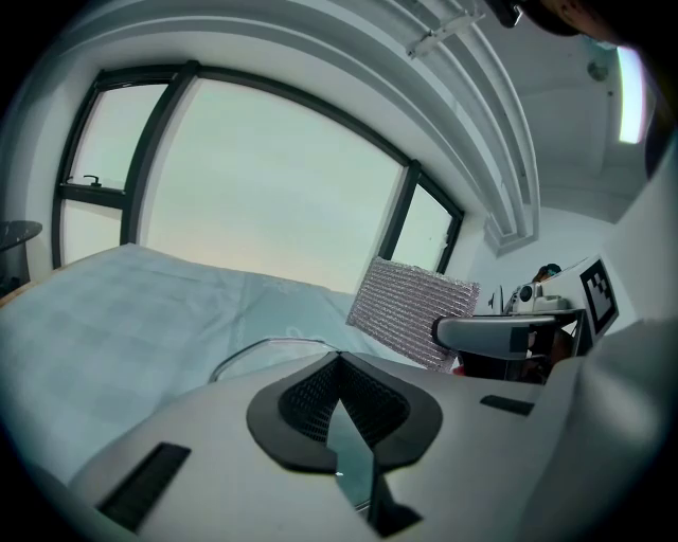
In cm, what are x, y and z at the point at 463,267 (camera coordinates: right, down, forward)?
(127.5, -3.5, 140.0)

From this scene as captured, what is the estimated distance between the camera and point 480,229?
4.234 ft

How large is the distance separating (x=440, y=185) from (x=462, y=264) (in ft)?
2.68

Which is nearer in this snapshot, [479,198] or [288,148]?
[288,148]

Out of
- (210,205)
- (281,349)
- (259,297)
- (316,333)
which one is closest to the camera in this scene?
(281,349)

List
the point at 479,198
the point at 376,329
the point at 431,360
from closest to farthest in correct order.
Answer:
1. the point at 431,360
2. the point at 376,329
3. the point at 479,198

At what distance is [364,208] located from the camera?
42.58 inches

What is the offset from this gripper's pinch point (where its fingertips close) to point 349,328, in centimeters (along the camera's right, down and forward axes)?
(2.1, 11.9, 34.6)

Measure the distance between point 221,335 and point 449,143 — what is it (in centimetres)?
154.4

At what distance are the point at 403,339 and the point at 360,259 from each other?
1.07 metres

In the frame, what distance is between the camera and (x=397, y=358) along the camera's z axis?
0.37 meters

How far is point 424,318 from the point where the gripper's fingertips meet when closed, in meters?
0.07

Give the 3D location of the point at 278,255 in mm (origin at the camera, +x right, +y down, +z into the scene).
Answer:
(-378, -94, 950)

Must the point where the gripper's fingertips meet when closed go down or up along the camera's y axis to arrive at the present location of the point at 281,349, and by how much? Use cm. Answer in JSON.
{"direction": "down", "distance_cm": 10.3}

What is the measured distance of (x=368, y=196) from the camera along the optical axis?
1065 mm

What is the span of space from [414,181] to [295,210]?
0.93 m

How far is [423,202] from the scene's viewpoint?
4.053ft

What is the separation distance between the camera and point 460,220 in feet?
4.79

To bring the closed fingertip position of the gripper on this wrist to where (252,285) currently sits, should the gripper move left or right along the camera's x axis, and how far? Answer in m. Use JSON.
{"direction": "left", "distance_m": 0.306}

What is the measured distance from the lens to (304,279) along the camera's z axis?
3.497 feet

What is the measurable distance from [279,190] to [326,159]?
14.11 inches

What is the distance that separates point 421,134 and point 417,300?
1.14 metres

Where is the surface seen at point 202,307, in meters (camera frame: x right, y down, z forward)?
(-0.314, 0.085, 0.298)

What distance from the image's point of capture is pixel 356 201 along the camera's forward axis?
1.04m

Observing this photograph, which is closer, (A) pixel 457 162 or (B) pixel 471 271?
(A) pixel 457 162

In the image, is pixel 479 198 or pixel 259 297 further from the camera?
pixel 479 198

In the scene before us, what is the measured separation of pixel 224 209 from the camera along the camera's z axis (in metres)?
0.75
